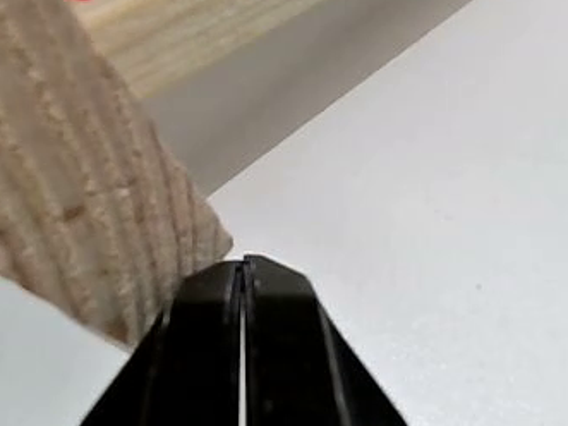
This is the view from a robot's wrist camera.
Camera-to-surface at 119,229 range? No need to be exact. Answer in a sentence.
In camera coordinates, the surface at 119,229 has a depth of 8 cm.
How far is it from the surface at 393,11 over to the surface at 371,59? No need to be exact. Answer in a sentence.
The distance separating the surface at 393,11 and the surface at 371,59 is roughly 2 cm.
farther from camera: the surface at 474,21 or the surface at 57,268? Answer in a sentence.
Checking the surface at 474,21 against the surface at 57,268, the farther from the camera turns out to be the surface at 474,21.
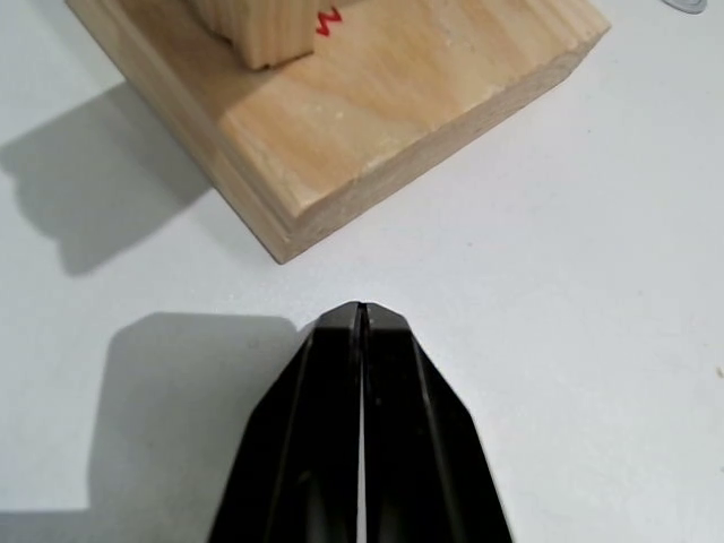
Camera-to-surface at 394,46 range? No need to be exact. Answer in a sentence.
In camera coordinates, the surface at 394,46 has a depth of 11 cm.
How far is it from the surface at 259,58 over to the surface at 79,140? No need to be exact. Answer in a sentence.
The distance separating the surface at 259,58 and the surface at 79,140 is roughly 7 cm.
farther from camera: the surface at 213,337 or the surface at 492,243? Answer in a sentence.
Checking the surface at 213,337 against the surface at 492,243, the farther from the camera turns out to be the surface at 492,243.
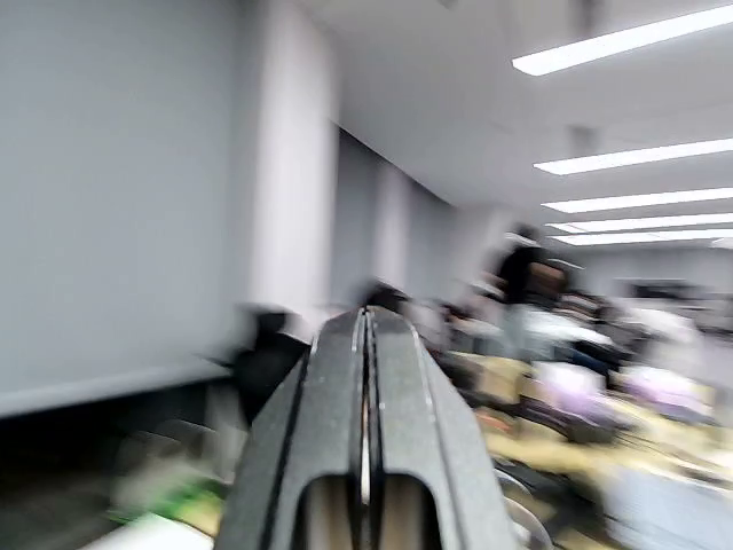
Camera-to-surface at 323,382 range? No need to be exact. Answer in a sentence.
In camera coordinates, the surface at 323,382 has a depth of 7 cm.
How far is it from the surface at 40,232 over to the surface at 171,528? No need to be exact. Answer in a sentence.
The distance separating the surface at 40,232 and the surface at 171,528 is roughly 111 cm.
farther from camera: the surface at 434,386 or the surface at 575,527? Answer in a sentence.
Checking the surface at 434,386 against the surface at 575,527, the farther from the camera turns out to be the surface at 575,527.
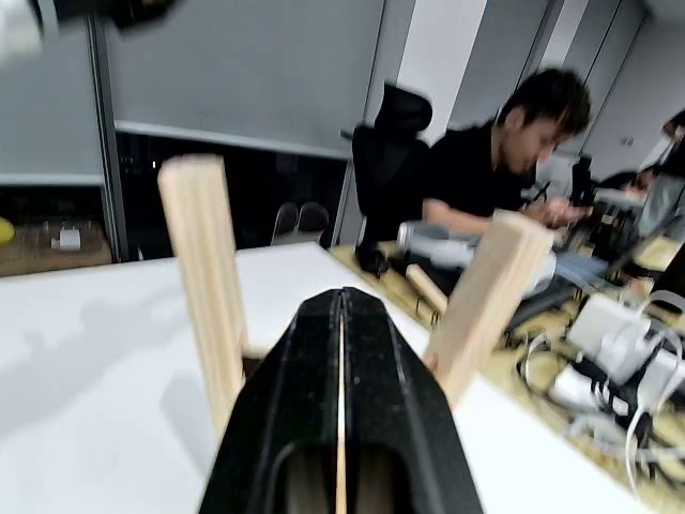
Camera-to-surface at 27,492 range? No need to be exact. Answer in a sentence.
In camera coordinates, the surface at 27,492 has a depth of 22 cm.
How far is it from the surface at 633,373 over to the surface at 27,492? No need to be exact. Answer in a sentence.
The distance separating the surface at 633,373 and the surface at 27,492 is roughly 62 cm.
farther from camera: the surface at 633,373 or the surface at 437,263? Answer in a sentence.
Checking the surface at 633,373 against the surface at 437,263, the farther from the camera turns out to be the surface at 437,263.
